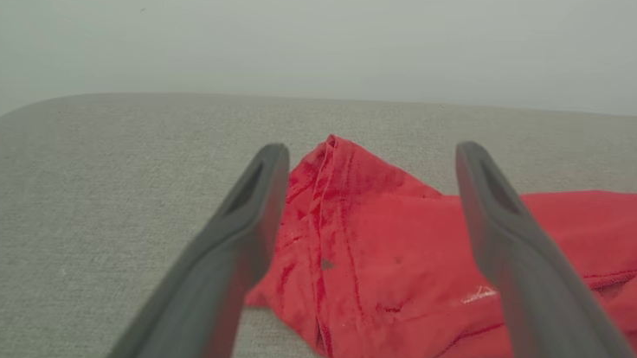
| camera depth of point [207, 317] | 2.8 in. |
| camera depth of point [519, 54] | 22.6 in. |
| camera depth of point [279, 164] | 4.0 in. |
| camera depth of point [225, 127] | 16.4 in. |
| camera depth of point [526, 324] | 2.5 in. |
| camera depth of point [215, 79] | 25.8 in. |
